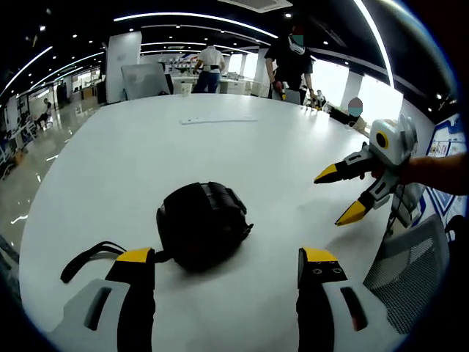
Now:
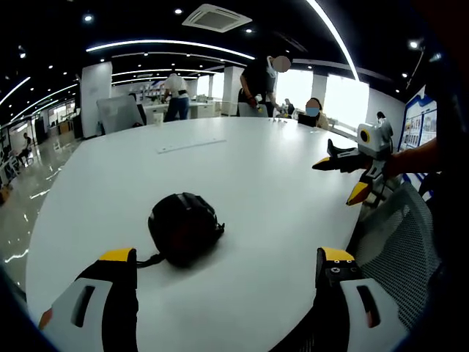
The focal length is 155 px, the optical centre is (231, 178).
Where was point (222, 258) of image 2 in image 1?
[242, 265]
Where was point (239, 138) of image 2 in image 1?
[272, 121]
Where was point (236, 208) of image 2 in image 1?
[265, 203]
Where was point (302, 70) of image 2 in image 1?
[338, 65]
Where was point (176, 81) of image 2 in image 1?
[210, 53]
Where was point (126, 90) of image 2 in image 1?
[155, 60]
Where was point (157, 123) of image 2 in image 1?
[184, 93]
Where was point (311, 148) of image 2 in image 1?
[344, 146]
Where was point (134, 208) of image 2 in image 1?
[145, 186]
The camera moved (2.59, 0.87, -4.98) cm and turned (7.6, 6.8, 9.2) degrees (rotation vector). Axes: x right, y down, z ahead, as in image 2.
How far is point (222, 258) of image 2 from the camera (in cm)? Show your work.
Match in image 1: (242, 265)
Lens distortion: too large to triangulate
Depth: about 20.2 cm
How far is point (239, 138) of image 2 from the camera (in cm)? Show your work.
Match in image 1: (272, 121)
Lens distortion: too large to triangulate
Depth: about 73.3 cm
